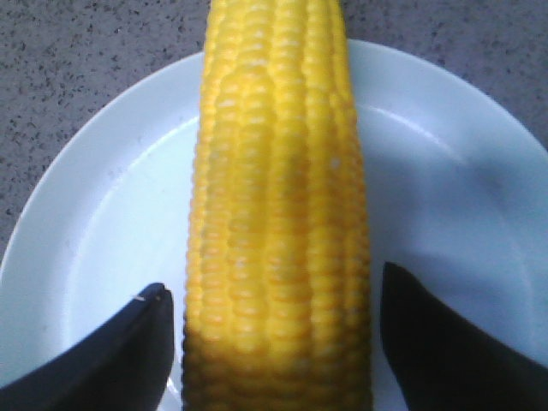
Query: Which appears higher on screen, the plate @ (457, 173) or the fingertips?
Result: the plate @ (457, 173)
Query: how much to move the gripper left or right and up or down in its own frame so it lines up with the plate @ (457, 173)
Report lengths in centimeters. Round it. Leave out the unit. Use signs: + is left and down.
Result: (-6, -3)
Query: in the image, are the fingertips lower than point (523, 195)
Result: yes
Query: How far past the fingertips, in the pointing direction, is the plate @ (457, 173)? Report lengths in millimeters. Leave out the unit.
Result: 36
